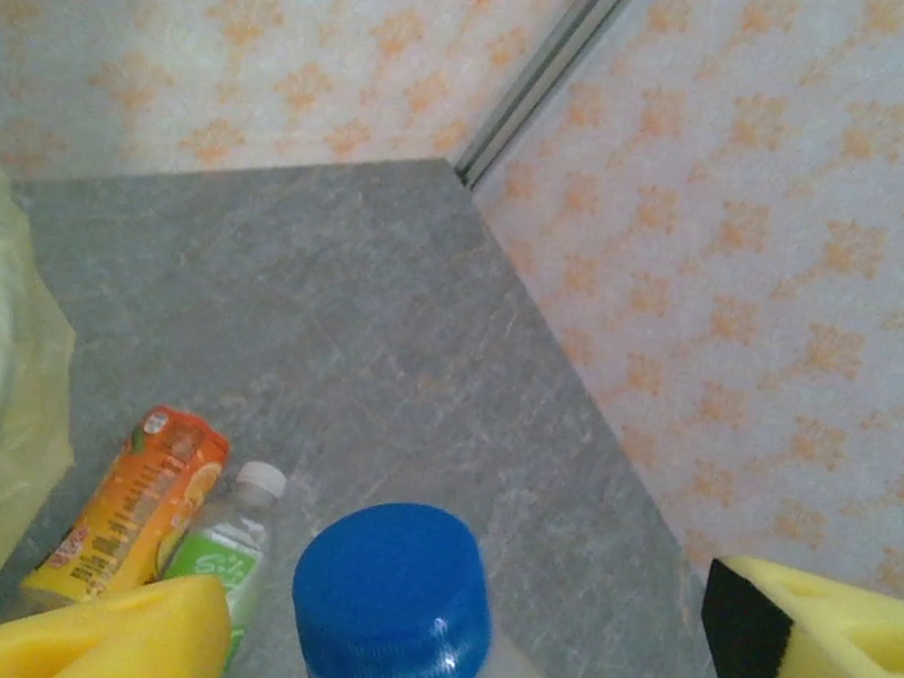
how much to nudge the hand left or right for the blue-capped bottle
Give it in centimetres. Reply in plain English.
The left/right gap between the gripper fingers and the blue-capped bottle measures 0.7cm to the left.
